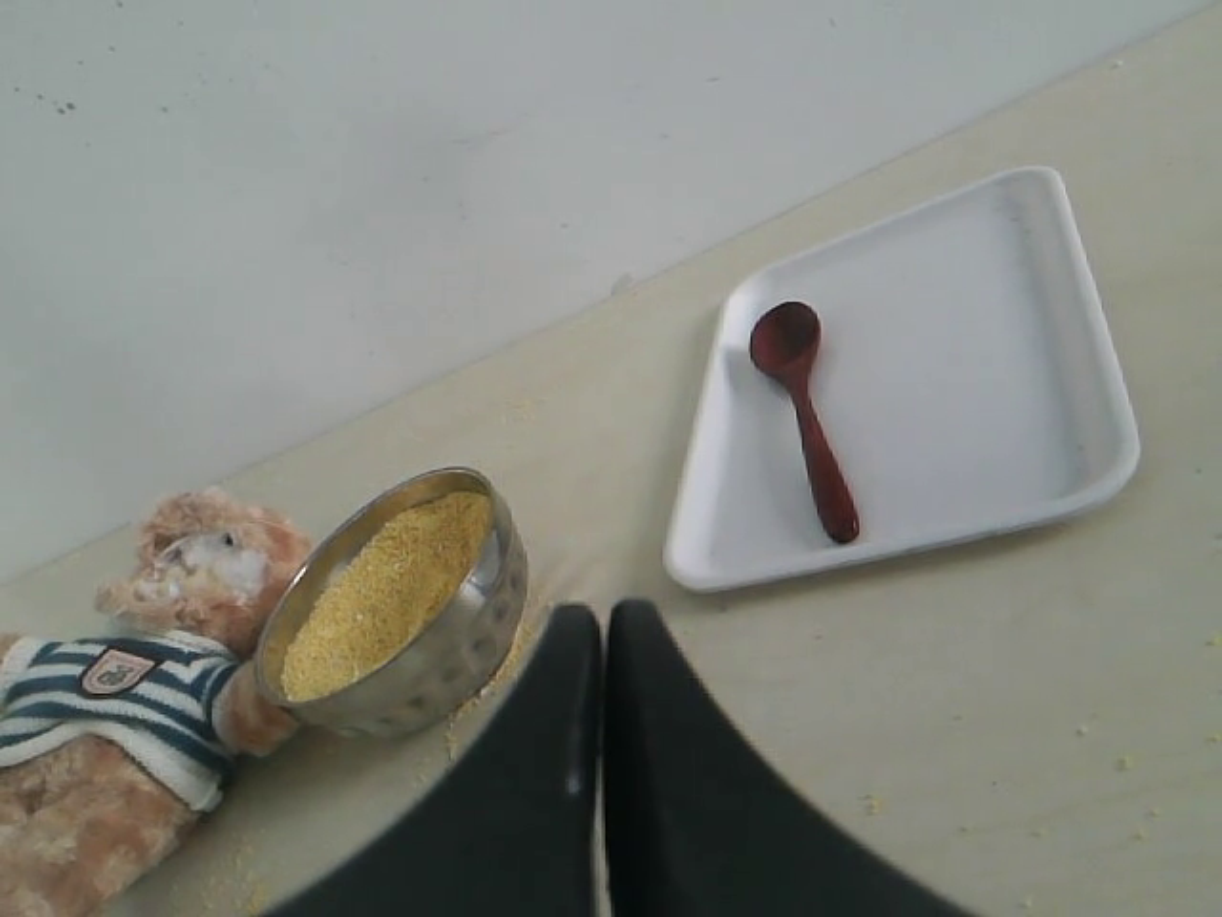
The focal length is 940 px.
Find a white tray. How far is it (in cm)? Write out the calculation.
Location: (969, 392)
Opposite edges: (692, 443), (1105, 325)
Apparent span = sqrt((1105 - 692)^2 + (443 - 325)^2) = 430 px
Actual span: about 19.4 cm
Depth = focal length * actual span / apparent span = 940 * 19.4 / 430 = 42.4 cm
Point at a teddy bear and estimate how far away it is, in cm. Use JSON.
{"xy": [128, 725], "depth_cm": 44.1}
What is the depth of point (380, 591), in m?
0.482
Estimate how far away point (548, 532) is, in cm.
51.8
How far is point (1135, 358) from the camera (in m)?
0.381
